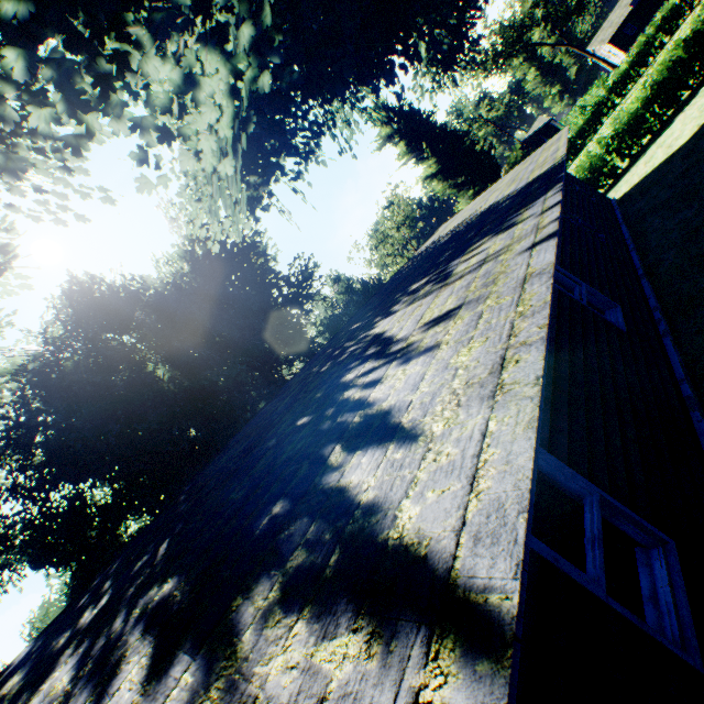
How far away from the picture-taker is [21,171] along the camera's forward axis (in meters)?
3.86

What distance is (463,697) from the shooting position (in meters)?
0.84

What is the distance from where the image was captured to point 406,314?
5.41m

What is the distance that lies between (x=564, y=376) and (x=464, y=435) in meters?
3.43

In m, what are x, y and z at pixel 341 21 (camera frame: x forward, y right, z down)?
(6.71, -0.20, -6.30)

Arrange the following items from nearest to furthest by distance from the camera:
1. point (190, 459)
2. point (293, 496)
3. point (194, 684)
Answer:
point (194, 684) < point (293, 496) < point (190, 459)

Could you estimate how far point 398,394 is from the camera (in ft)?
9.19

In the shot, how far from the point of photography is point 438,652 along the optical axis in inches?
37.9

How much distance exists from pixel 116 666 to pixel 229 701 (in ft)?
5.34

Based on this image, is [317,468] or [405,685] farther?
[317,468]

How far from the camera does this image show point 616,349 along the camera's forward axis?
18.2 feet

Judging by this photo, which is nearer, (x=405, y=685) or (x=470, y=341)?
(x=405, y=685)

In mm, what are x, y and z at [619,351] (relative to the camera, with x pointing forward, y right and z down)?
(5531, 4209, -9)

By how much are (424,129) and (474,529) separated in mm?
41742

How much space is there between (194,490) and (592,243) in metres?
10.8

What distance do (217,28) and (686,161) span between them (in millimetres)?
14669

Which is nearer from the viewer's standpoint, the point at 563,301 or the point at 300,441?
the point at 300,441

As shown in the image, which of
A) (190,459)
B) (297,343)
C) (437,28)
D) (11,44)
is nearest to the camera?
(11,44)

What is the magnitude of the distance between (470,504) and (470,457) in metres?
0.26

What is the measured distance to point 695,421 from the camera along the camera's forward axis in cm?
492

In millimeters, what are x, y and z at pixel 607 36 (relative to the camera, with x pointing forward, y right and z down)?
(55594, 40392, -49774)

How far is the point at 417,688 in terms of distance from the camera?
0.93 metres

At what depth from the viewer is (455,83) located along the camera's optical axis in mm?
13219
